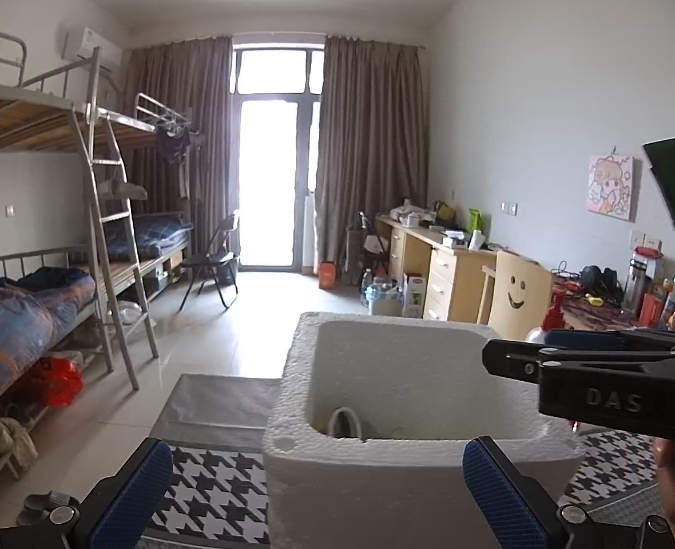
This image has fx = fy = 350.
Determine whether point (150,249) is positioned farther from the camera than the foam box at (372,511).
yep
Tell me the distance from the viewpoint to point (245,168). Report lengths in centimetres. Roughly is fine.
365 centimetres
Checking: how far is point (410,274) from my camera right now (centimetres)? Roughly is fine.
272 centimetres
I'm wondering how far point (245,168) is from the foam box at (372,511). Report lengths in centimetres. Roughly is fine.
388 centimetres
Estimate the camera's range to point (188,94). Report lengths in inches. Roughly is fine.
126 inches
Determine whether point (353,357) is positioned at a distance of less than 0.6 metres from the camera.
yep
